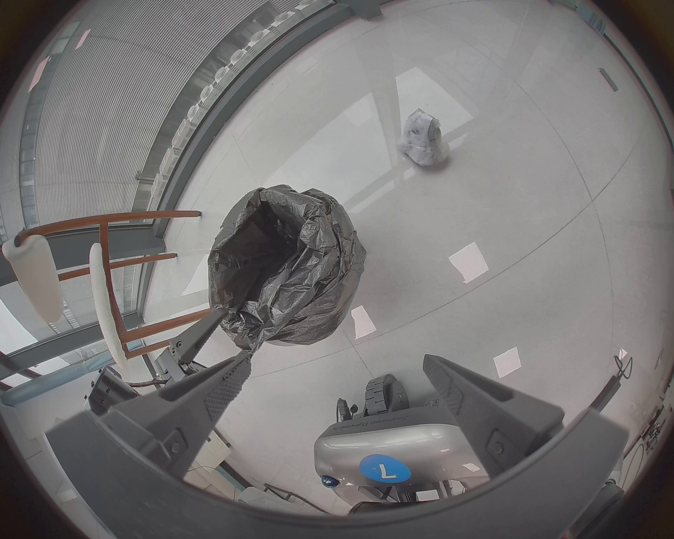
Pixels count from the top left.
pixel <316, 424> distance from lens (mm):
594
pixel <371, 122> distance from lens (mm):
352
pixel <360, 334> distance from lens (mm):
456
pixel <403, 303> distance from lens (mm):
403
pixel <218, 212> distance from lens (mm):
582
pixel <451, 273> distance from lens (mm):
352
